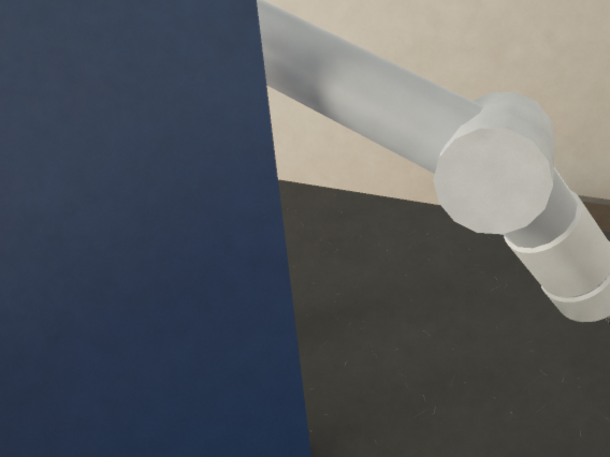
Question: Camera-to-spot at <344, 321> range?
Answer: 83.8cm.

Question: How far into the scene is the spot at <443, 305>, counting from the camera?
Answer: About 84.9cm from the camera.

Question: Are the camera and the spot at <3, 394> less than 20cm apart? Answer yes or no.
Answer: no

